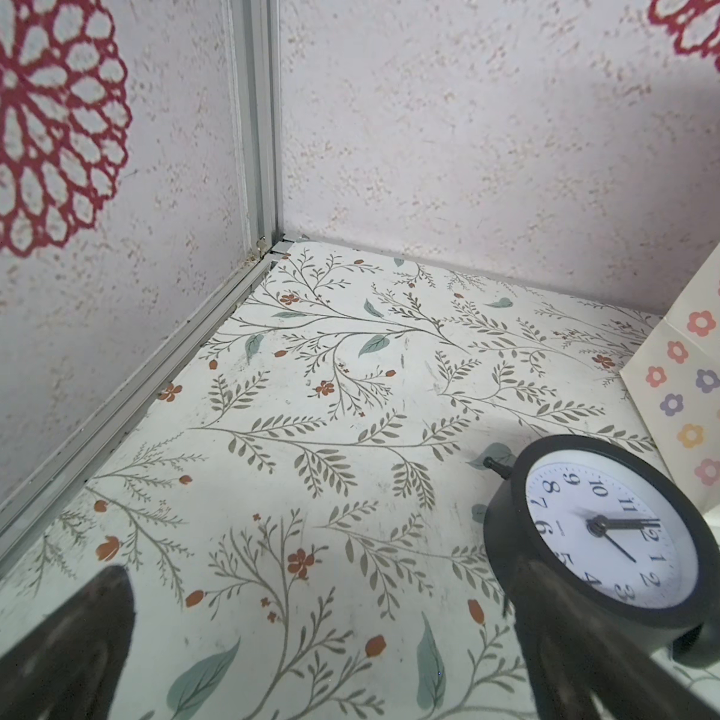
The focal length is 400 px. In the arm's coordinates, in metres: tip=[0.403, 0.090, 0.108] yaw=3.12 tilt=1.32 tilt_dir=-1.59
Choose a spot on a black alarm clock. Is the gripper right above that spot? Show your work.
Black alarm clock: at (610, 538)
Where the gripper would land: (322, 701)
Error right in the picture ≈ 0.130 m
Error up in the picture ≈ 0.048 m
Picture right, in the arm's axes = (cos(yaw), sin(yaw)) = (cos(3.12), sin(3.12)) = (-1.000, 0.022)
Picture up, in the arm's axes = (-sin(yaw), cos(yaw)) = (-0.022, -1.000)
Move = error right * picture right + error up * picture up = 0.130 * (-1.000, 0.022) + 0.048 * (-0.022, -1.000) = (-0.131, -0.045) m
New position = tip + move = (0.403, 0.090) + (-0.131, -0.045) = (0.272, 0.045) m
Length of the move = sqrt((-0.131)^2 + (-0.045)^2) = 0.139 m
Lined up (within 0.02 m)? 0.139 >= 0.02, so no
